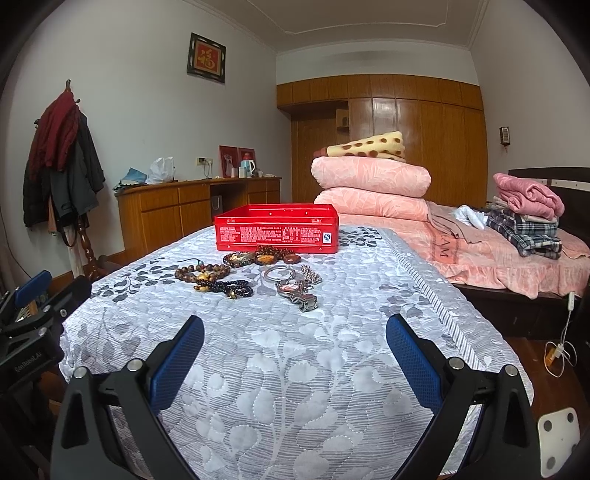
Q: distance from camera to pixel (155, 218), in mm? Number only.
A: 1516
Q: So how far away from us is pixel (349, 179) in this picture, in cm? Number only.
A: 112.5
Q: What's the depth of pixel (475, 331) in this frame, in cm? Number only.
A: 16.4
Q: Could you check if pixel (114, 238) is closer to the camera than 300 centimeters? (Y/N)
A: Y
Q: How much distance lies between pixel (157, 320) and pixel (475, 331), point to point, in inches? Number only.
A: 13.2
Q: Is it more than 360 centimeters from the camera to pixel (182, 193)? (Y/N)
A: N
